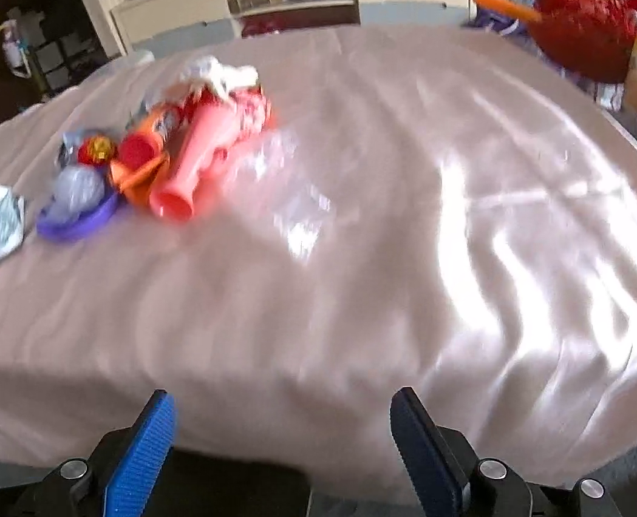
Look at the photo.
Question: What is the depth value of the point at (524, 204)?
Answer: Around 201 millimeters

Question: Which of the point at (370, 207) and the point at (511, 260) is at the greater distance from the camera?
Answer: The point at (370, 207)

Question: Compared with the point at (16, 128), is the point at (217, 155) farther from the camera?
Answer: No

